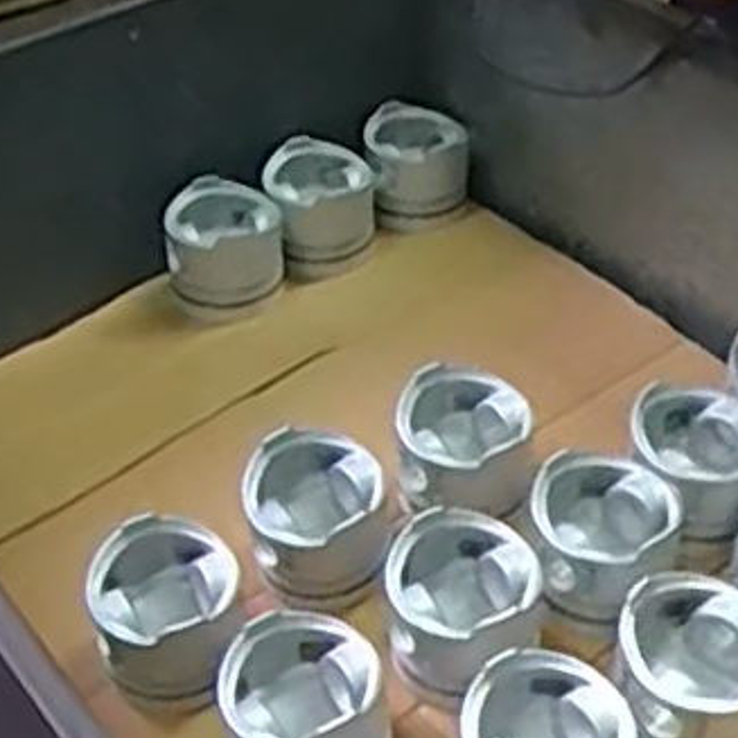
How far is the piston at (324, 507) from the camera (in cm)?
98.3
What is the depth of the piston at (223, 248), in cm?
121.4
